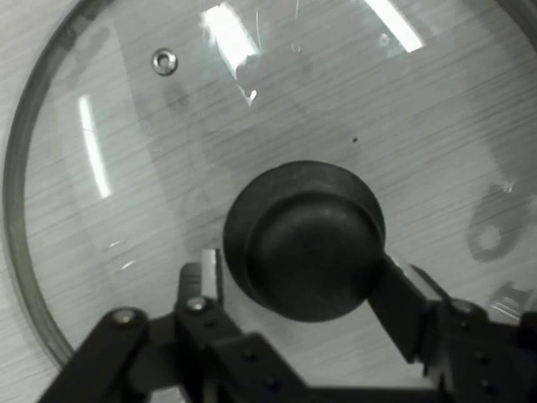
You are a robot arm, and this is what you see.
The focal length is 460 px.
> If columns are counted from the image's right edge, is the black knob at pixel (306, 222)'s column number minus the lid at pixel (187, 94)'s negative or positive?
negative
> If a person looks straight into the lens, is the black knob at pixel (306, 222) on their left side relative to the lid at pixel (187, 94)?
yes
